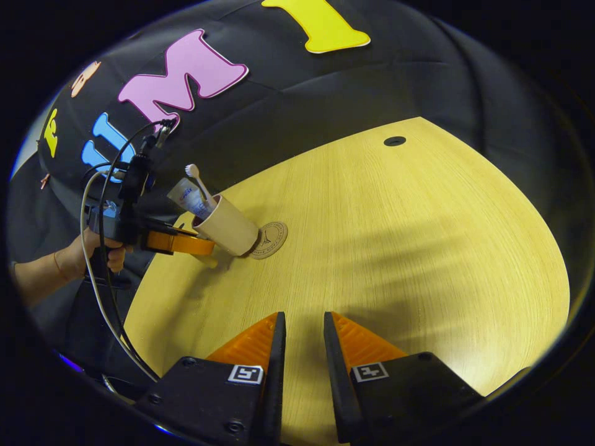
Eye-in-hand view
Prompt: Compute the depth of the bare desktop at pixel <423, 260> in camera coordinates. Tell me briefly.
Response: 19.2 cm, roughly.

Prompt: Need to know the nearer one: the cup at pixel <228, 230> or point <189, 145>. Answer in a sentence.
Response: I'd say the cup at pixel <228, 230>.

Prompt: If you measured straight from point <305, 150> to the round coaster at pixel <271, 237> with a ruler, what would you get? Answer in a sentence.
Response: They're about 34.4 cm apart.

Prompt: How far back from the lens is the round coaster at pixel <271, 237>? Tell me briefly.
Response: Looks like 36.6 cm.

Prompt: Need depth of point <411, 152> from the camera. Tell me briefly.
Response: Depth: 33.1 cm.

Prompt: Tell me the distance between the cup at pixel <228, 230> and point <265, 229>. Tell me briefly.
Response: Close to 8.6 cm.

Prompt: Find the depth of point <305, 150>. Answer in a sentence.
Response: Its depth is about 55.7 cm.

